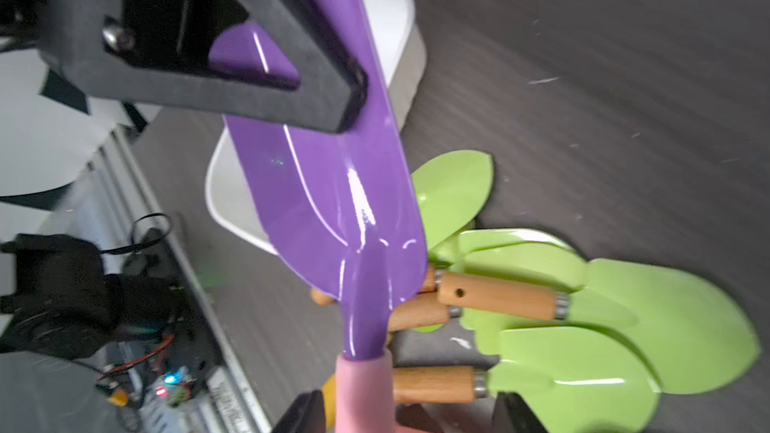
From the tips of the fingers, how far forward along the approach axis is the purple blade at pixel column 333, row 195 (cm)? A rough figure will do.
4 cm
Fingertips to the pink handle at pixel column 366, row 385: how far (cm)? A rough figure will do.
2 cm
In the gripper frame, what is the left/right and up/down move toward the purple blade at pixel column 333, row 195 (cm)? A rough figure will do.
left: 3 cm, up: 4 cm
